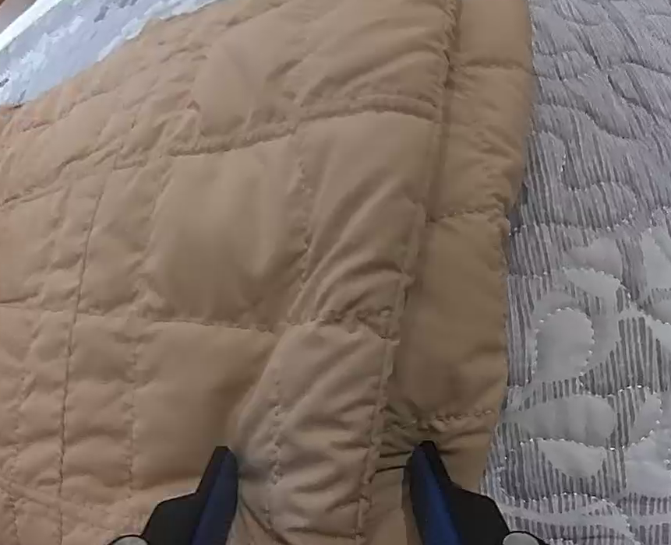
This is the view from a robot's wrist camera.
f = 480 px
[request] Need depth of the point at [144, 21] from the camera.
[reply] Roughly 0.327 metres from the viewpoint.
[request] Estimate the distance between the camera and the point at [151, 244].
[reply] The point at [151, 244] sits about 0.139 metres away.
[request] Camera-to-point at [560, 444] range?
[reply] Depth: 0.109 metres.
[request] Determine the distance from the point at [151, 244] to the point at [234, 476].
[reply] Approximately 0.075 metres.
[request] Quick check: how far is the point at [269, 297] from the point at [560, 444]?
[reply] I'd say 0.085 metres.
[request] From this vantage point, how far off is the point at [269, 297]?
[reply] 0.120 metres or so.
[request] The point at [234, 476] is how far from the camera?
[reply] Estimated at 0.106 metres.
